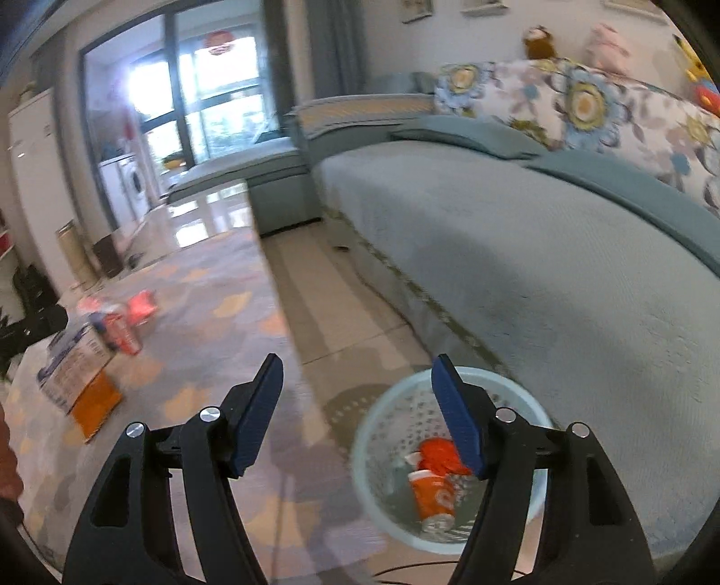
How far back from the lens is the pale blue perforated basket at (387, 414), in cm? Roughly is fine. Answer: It's about 37 cm away.
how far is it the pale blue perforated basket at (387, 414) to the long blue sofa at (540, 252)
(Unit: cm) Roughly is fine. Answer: approx 32 cm
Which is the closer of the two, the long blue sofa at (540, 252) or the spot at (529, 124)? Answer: The long blue sofa at (540, 252), I think.
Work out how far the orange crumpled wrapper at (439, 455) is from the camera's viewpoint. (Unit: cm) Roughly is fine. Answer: The camera is 43 cm from the orange crumpled wrapper at (439, 455).
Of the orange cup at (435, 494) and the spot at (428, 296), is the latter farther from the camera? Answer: yes
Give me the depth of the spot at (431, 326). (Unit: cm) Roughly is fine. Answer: Estimated at 62 cm.
